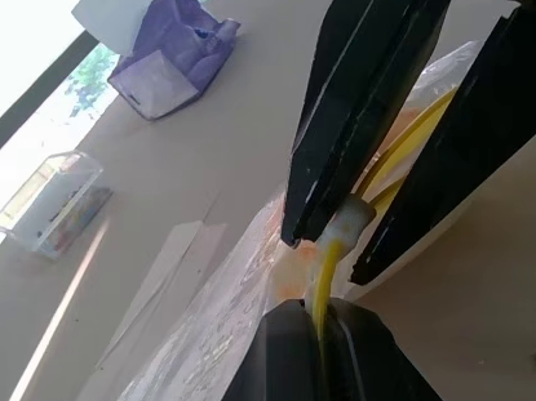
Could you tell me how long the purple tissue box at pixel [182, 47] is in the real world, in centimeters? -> Maybe 12.5 cm.
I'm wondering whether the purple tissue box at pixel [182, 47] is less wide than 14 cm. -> Yes
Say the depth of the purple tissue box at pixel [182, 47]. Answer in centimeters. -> Roughly 47.7 cm from the viewpoint.
